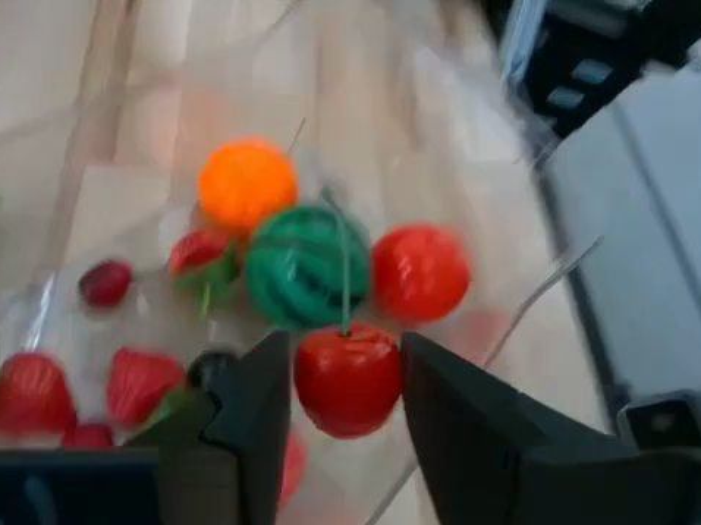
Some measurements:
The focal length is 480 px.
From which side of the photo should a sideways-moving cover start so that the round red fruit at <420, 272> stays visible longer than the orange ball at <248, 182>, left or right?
left
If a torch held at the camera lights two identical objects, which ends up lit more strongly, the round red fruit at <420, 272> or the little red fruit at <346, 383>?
the little red fruit
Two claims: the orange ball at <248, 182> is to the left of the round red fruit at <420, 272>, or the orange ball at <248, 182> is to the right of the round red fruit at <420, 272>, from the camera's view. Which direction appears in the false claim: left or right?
right
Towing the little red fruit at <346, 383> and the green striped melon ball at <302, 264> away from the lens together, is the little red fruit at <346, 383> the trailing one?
yes
